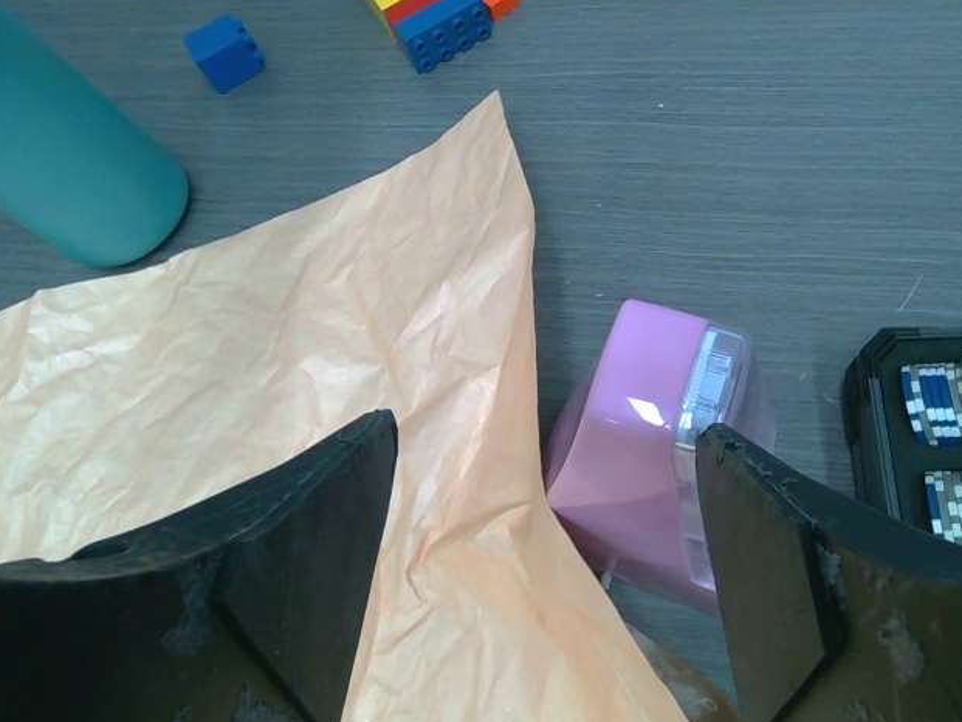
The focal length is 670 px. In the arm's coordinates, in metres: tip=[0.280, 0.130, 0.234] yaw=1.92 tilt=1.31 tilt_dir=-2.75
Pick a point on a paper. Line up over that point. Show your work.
Paper: at (161, 377)
Where the gripper would land: (596, 527)
Error right in the image ≈ -0.284 m
Error up in the image ≈ 0.117 m
Image right, in the arm's axes = (cos(yaw), sin(yaw)) = (cos(1.92), sin(1.92)) = (-0.342, 0.940)
Image up, in the arm's axes = (-sin(yaw), cos(yaw)) = (-0.940, -0.342)
Move = error right * image right + error up * image up = -0.284 * (-0.342, 0.940) + 0.117 * (-0.940, -0.342) = (-0.013, -0.307) m
New position = tip + move = (0.280, 0.130) + (-0.013, -0.307) = (0.267, -0.177) m
Length of the move = sqrt((-0.013)^2 + (-0.307)^2) = 0.307 m
Already lined up (within 0.02 m)? 0.307 >= 0.02, so no
